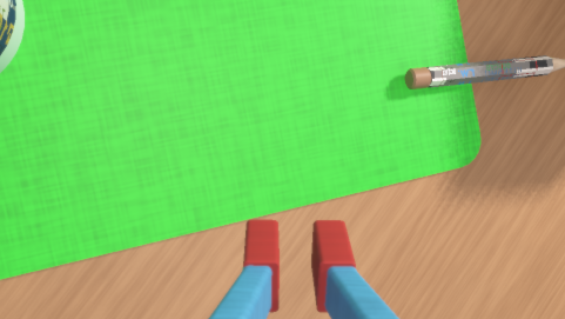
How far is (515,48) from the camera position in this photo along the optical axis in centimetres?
28.8

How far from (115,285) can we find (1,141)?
0.081 metres

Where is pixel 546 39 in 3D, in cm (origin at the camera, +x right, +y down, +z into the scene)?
(14.8, -6.7, 29.3)

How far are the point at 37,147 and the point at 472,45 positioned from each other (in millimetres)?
226

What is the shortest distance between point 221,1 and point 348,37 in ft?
0.215

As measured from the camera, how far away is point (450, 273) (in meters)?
0.280

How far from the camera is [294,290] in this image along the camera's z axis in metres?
0.258

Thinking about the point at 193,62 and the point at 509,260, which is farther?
the point at 509,260

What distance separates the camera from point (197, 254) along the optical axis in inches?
9.68

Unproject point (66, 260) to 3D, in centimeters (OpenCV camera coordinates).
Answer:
(-9.8, 4.6, 22.9)

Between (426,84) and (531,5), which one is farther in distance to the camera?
(531,5)

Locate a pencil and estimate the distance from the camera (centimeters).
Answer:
(483,71), 27.0 centimeters

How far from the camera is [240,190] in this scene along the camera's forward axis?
0.249m

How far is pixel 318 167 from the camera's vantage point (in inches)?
10.18

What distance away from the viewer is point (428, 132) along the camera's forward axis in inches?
10.76

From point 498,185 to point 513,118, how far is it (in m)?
0.038

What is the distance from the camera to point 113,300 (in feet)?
0.775
